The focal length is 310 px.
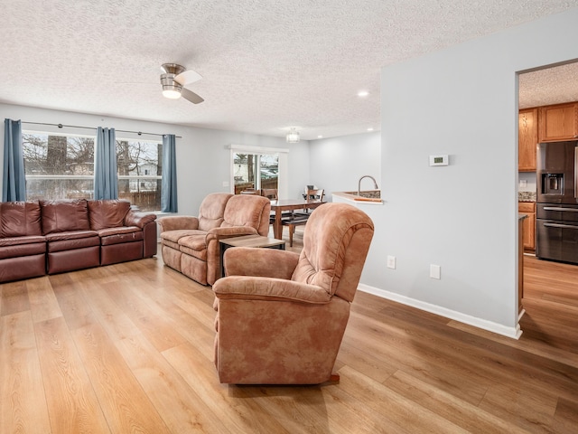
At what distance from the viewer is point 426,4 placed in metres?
2.08

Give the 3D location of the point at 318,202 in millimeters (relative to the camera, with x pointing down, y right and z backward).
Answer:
(-284, 595, -6309)

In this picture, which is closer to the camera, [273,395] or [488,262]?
[273,395]

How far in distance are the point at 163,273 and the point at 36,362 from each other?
2117 millimetres

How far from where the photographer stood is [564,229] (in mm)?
4426

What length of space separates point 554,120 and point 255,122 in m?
4.92

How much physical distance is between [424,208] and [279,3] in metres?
2.08

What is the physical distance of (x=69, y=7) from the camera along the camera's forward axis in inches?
83.4

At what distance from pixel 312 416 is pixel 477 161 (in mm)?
2287

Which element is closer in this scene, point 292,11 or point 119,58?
point 292,11

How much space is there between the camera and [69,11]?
2160 millimetres

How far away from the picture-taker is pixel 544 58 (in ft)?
7.40

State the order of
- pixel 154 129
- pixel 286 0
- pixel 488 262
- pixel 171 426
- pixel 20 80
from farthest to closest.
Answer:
pixel 154 129
pixel 20 80
pixel 488 262
pixel 286 0
pixel 171 426

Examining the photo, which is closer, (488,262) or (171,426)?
(171,426)

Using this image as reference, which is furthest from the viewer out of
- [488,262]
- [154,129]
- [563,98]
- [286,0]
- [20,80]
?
[154,129]

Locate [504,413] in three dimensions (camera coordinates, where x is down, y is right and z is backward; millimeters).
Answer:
(1018, 1116, -1611)

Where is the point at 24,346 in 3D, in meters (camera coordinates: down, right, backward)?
(0.96, -1.96, -2.31)

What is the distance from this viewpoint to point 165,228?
463 cm

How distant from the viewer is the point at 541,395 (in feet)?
5.74

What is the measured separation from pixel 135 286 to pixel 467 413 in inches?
135

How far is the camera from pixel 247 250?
2.18 m

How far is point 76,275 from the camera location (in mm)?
4160

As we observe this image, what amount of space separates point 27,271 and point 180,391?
345 centimetres
